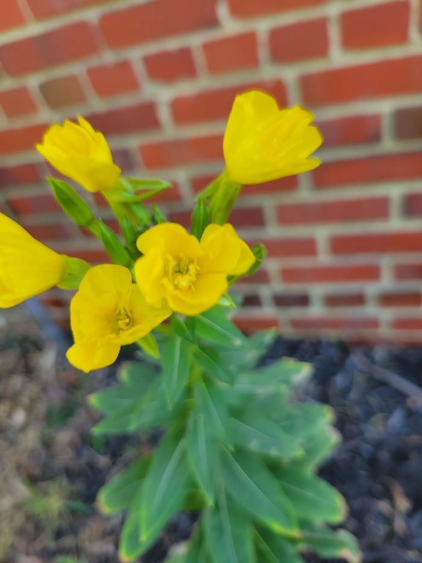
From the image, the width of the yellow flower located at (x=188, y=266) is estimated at 4.7 cm.
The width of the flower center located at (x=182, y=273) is 1.5 cm.
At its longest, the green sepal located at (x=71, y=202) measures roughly 2.9 cm.
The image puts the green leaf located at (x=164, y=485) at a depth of 44.9 cm.
